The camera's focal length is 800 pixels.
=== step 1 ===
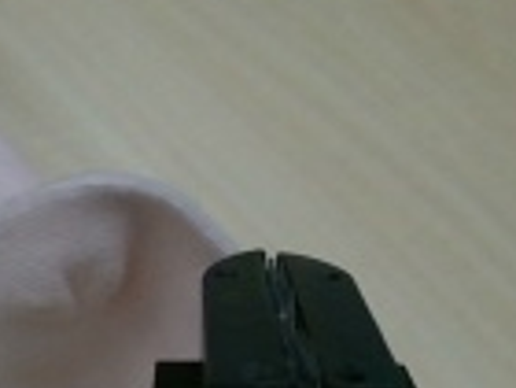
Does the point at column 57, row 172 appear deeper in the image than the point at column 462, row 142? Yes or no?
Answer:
No
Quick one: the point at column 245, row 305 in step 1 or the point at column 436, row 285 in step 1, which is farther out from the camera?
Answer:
The point at column 436, row 285 in step 1
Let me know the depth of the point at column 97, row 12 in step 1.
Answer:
26.1 cm
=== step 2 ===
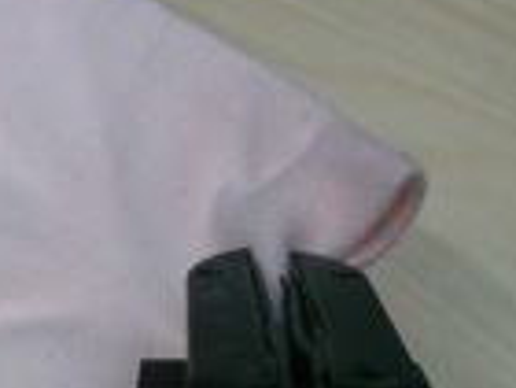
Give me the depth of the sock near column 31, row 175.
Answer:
13.6 cm
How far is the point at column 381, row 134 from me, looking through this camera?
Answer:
20.3 cm
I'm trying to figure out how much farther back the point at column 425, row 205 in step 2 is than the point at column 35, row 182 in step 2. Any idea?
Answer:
5.7 cm
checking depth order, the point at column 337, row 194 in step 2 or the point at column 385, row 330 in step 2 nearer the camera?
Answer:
The point at column 385, row 330 in step 2
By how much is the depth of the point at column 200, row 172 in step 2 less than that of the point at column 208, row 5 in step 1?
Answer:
15.1 cm
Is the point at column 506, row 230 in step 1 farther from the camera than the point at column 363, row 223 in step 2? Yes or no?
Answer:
Yes
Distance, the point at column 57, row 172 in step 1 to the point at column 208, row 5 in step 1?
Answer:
8.6 cm
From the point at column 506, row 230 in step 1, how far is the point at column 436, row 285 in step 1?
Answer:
3.4 cm
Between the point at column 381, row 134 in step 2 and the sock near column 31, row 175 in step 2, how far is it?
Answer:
9.7 cm
